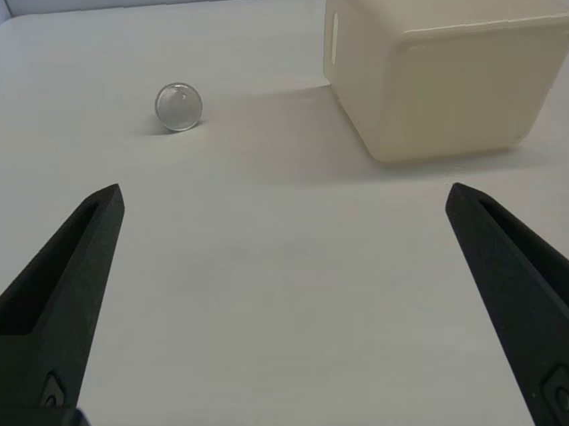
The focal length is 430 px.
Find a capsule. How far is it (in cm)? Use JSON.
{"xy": [179, 107], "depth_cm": 33.2}
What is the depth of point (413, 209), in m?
0.26
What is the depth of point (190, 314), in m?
0.21
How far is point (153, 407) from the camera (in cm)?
17.8
